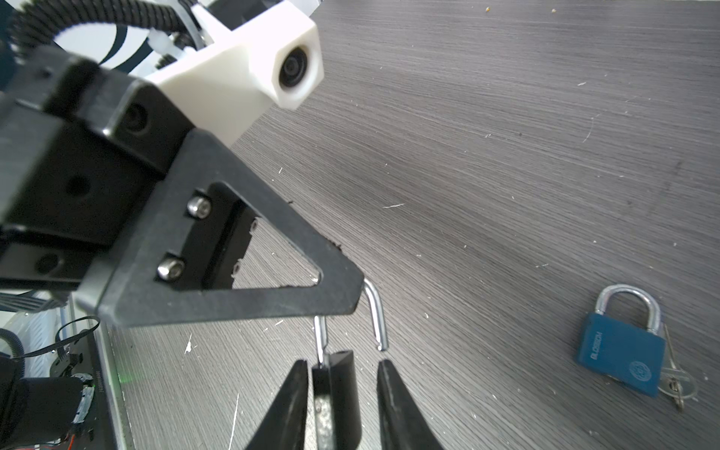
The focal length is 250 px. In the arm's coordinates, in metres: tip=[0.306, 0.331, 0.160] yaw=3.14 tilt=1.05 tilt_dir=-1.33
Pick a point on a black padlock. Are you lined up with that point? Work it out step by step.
Black padlock: pixel (335, 389)
Going straight down, the gripper lands at: (340, 371)
Offset right in the picture ≈ 0.002 m
Offset up in the picture ≈ -0.005 m
Picture right, in the arm's axes = (cos(yaw), sin(yaw)) = (cos(3.14), sin(3.14)) = (-1.000, 0.002)
Picture up, in the arm's axes = (-sin(yaw), cos(yaw)) = (-0.002, -1.000)
Move = offset right * picture right + offset up * picture up = 0.002 * (-1.000, 0.002) + (-0.005) * (-0.002, -1.000) = (-0.002, 0.005) m
Goal = tip + move = (0.306, 0.331) + (-0.002, 0.005) = (0.304, 0.336) m
Length of the move = sqrt((-0.002)^2 + 0.005^2) = 0.005 m
Lined up (within 0.02 m)? 0.005 < 0.02, so yes
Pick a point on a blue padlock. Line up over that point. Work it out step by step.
Blue padlock: pixel (619, 353)
Going straight down, the gripper lands at: (340, 371)
Offset right in the picture ≈ 0.139 m
Offset up in the picture ≈ 0.011 m
Picture right, in the arm's axes = (cos(yaw), sin(yaw)) = (cos(3.14), sin(3.14)) = (-1.000, 0.002)
Picture up, in the arm's axes = (-sin(yaw), cos(yaw)) = (-0.002, -1.000)
Move = offset right * picture right + offset up * picture up = 0.139 * (-1.000, 0.002) + 0.011 * (-0.002, -1.000) = (-0.139, -0.011) m
Goal = tip + move = (0.306, 0.331) + (-0.139, -0.011) = (0.167, 0.320) m
Length of the move = sqrt((-0.139)^2 + (-0.011)^2) = 0.139 m
Lined up already (within 0.02 m)? 0.139 >= 0.02, so no
